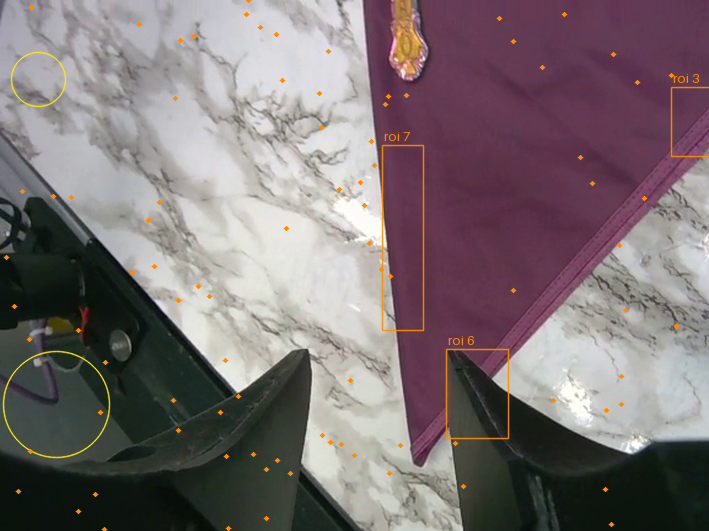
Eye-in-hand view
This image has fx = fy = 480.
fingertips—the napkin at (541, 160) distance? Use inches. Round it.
Approximately 7 inches

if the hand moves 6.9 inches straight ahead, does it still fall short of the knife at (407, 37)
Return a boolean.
True

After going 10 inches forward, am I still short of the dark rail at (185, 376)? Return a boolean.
False

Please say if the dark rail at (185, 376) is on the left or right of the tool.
Left

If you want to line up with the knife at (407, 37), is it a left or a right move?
Right

